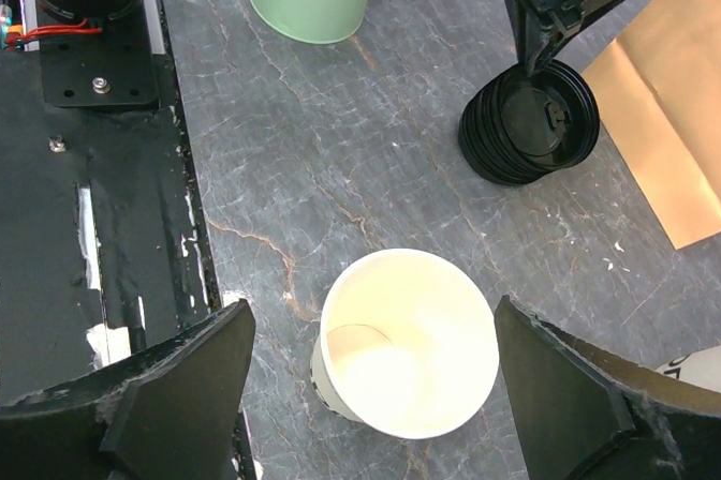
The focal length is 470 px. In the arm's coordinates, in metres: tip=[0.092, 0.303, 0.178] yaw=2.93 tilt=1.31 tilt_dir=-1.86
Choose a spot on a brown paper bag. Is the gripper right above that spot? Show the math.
Brown paper bag: at (710, 79)
Where the gripper would land: (305, 378)
Gap right in the picture ≈ 0.312 m
Gap up in the picture ≈ 0.251 m
Picture right, in the arm's axes = (cos(yaw), sin(yaw)) = (cos(2.93), sin(2.93)) = (-0.978, 0.210)
Picture up, in the arm's axes = (-sin(yaw), cos(yaw)) = (-0.210, -0.978)
Move = gap right × picture right + gap up × picture up = 0.312 × (-0.978, 0.210) + 0.251 × (-0.210, -0.978) = (-0.358, -0.180) m
Target = tip + move = (0.092, 0.303) + (-0.358, -0.180) = (-0.266, 0.123) m
Distance to move = √((-0.358)² + (-0.180)²) = 0.401 m
Lined up (within 0.02 m)? 0.401 ≥ 0.02, so no
